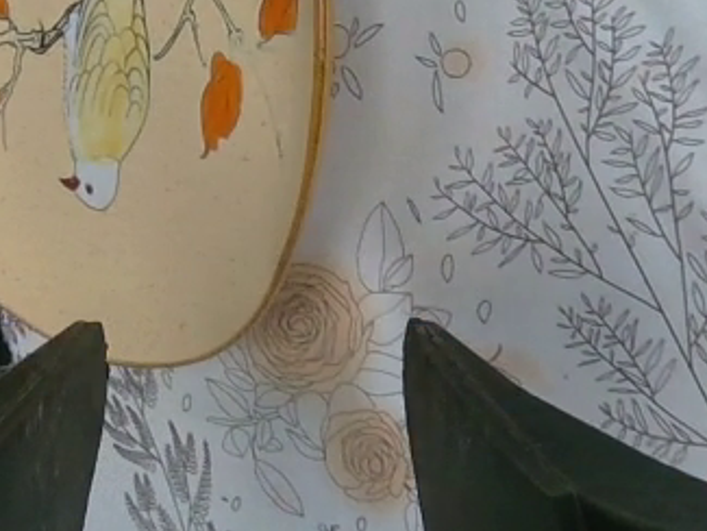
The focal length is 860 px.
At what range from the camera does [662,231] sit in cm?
22.6

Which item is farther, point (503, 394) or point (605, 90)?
point (605, 90)

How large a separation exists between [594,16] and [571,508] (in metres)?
0.183

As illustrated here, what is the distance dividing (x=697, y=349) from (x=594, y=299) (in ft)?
0.088

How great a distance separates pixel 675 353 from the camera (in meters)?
0.226

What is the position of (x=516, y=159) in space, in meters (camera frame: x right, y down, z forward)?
(0.044, -0.029, 0.237)

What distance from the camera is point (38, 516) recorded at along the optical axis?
0.100 metres

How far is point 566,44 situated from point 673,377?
3.56 inches

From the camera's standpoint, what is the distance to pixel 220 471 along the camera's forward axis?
26.6 centimetres

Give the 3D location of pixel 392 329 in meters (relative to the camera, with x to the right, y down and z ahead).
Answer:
(0.011, 0.018, 0.248)

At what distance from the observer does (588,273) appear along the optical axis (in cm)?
23.2

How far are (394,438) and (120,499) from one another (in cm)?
9.7

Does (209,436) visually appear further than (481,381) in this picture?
Yes

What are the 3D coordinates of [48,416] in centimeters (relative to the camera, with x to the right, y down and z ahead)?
(-3.8, 1.9, 10.5)

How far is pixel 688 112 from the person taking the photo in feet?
0.734

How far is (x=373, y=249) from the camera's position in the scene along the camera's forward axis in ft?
0.819

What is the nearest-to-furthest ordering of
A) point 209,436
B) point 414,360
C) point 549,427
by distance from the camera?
point 549,427, point 414,360, point 209,436

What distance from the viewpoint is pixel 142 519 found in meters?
0.275

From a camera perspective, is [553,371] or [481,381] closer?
[481,381]

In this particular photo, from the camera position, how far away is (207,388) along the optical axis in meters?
0.267

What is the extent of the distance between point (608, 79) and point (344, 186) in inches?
3.03

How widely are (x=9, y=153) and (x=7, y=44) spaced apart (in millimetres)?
33

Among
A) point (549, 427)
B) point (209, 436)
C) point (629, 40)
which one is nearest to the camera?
point (549, 427)
